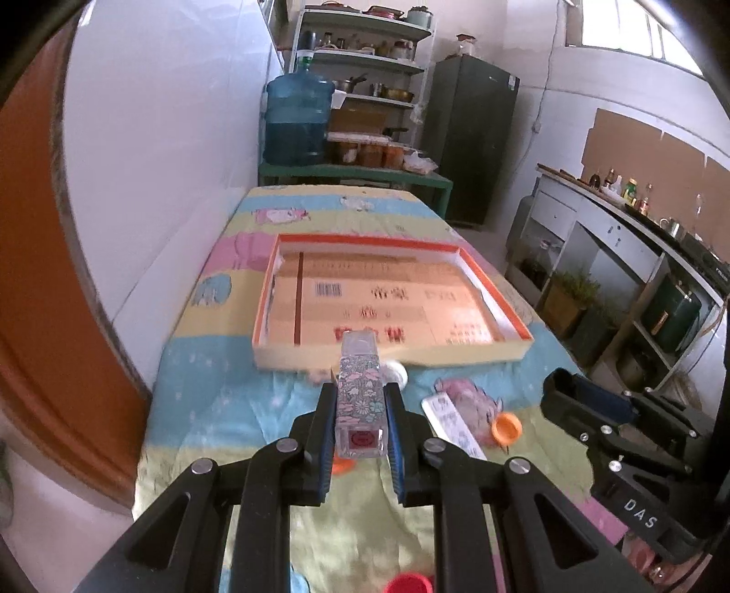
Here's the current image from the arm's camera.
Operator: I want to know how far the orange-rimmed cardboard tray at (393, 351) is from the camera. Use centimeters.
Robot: 24.8 centimeters
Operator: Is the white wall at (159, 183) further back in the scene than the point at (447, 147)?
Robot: No
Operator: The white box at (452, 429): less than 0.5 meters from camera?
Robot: Yes
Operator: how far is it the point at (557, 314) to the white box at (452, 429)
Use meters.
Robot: 1.369 meters
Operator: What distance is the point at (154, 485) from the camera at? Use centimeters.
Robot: 13.9 centimeters
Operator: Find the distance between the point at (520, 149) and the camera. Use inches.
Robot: 69.6 inches
